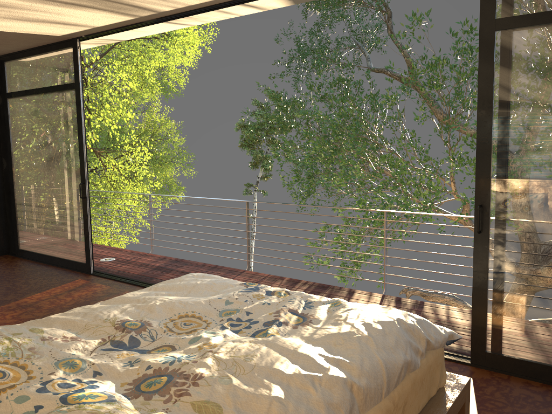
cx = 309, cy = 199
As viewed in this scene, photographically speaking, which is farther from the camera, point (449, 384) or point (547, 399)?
point (547, 399)

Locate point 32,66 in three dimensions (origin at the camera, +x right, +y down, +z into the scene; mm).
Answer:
(-3152, -1525, 5430)

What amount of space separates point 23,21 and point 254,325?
10.7ft

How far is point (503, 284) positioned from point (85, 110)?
1318 cm

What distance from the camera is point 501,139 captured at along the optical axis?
271cm

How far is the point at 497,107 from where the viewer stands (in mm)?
2704

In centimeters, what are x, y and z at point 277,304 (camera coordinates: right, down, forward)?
(-15, 50, 229)

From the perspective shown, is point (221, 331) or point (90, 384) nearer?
point (90, 384)

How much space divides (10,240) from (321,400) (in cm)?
614

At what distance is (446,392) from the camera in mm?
2087

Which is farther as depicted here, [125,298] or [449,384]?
[125,298]

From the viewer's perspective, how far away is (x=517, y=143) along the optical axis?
2665 millimetres

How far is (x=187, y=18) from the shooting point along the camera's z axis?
438cm

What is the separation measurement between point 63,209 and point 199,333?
4.11 meters

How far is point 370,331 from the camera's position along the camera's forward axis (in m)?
1.91

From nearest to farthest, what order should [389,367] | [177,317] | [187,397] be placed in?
[187,397]
[389,367]
[177,317]

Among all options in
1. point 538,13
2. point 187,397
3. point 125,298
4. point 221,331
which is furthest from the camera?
point 538,13

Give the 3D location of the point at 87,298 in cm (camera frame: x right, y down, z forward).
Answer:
(-202, 90, 432)

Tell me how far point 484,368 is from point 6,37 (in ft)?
16.1

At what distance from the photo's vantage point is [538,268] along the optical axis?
2667mm

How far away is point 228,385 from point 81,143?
4325 millimetres

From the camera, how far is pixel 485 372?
9.30 ft

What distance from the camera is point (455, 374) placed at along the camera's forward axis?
2248mm
